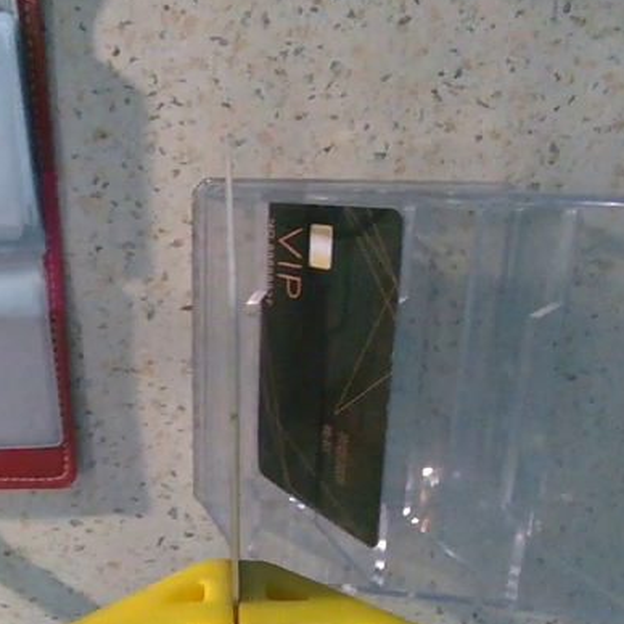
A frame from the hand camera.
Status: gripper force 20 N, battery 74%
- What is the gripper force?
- The gripper force is 20 N.
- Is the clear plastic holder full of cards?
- No, it isn't full.
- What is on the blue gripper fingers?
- The gripper fingers are yellow, not blue.
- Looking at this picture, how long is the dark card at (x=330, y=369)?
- Best guess, 8.2 cm.
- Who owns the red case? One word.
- Unknown
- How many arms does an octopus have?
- An octopus has eight arms.
